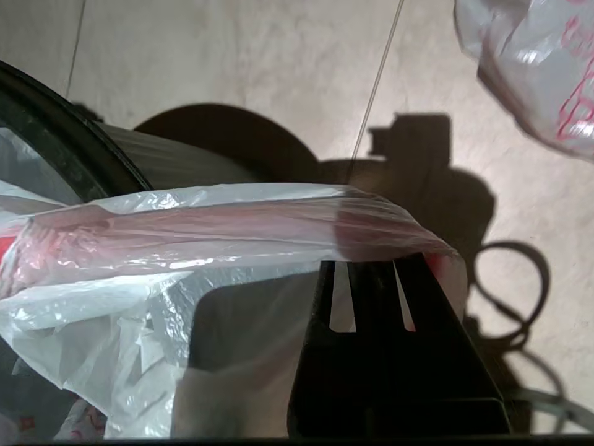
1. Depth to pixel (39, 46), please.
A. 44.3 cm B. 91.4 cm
A. 44.3 cm
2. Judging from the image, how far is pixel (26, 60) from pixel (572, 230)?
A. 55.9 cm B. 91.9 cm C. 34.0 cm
A. 55.9 cm
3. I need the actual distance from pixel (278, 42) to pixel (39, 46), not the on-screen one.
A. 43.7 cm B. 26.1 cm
B. 26.1 cm
